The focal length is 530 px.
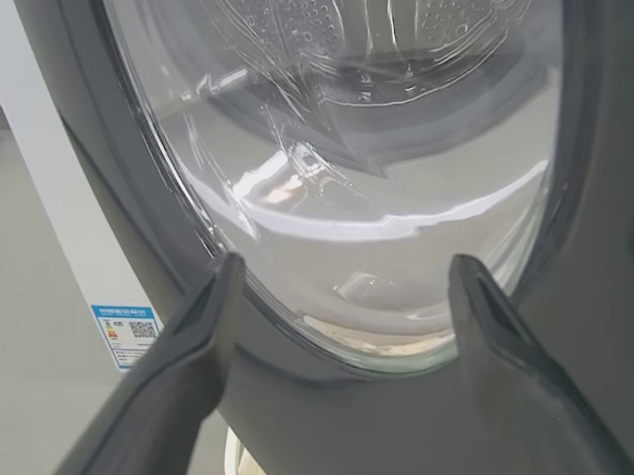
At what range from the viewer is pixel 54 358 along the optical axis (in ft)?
2.296

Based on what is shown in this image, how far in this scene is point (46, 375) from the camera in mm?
680

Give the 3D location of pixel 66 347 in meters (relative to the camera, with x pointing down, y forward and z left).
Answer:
(0.141, 0.712, 0.320)

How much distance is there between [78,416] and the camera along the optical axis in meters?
0.631

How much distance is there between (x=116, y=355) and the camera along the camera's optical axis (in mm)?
616

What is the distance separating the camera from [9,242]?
0.896 metres

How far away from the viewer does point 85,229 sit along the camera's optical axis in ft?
1.628

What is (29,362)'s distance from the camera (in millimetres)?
699

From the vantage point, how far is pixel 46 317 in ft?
2.481

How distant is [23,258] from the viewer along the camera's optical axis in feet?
2.822
